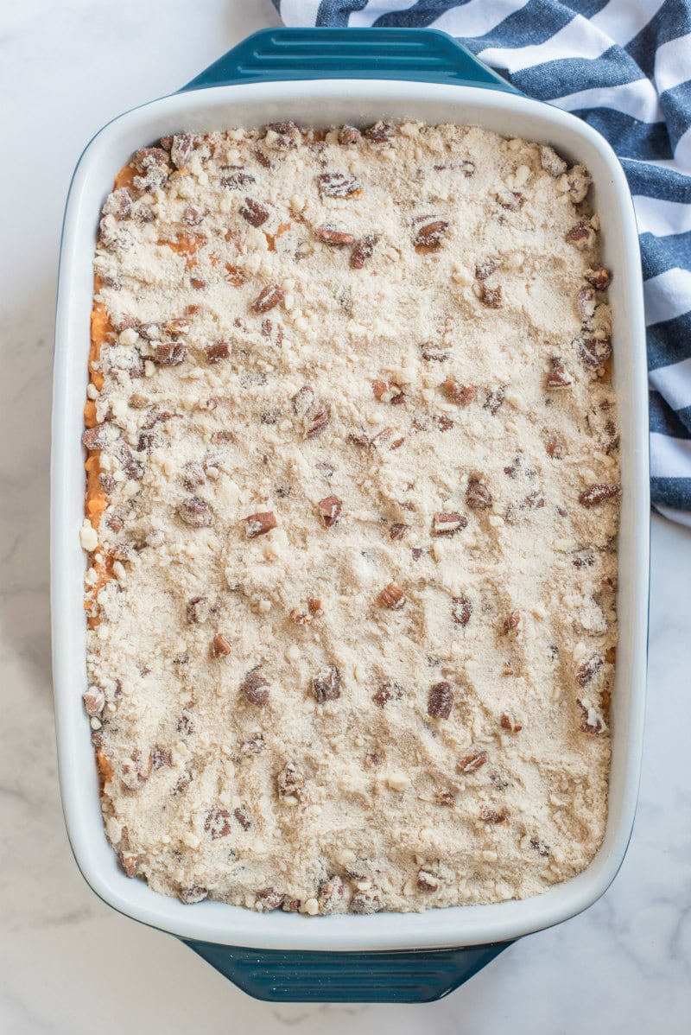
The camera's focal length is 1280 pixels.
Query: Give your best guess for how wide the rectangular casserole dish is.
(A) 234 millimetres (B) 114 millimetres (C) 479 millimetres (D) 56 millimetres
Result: (A) 234 millimetres
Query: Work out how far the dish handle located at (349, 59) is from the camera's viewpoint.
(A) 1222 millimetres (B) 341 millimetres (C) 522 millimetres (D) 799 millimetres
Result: (C) 522 millimetres
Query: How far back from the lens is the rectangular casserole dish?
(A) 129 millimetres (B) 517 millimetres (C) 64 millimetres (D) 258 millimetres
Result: (B) 517 millimetres
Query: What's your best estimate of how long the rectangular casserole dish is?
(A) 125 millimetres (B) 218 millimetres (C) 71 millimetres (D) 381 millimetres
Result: (D) 381 millimetres
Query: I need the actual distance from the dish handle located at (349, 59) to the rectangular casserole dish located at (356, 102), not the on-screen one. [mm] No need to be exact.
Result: 20 millimetres
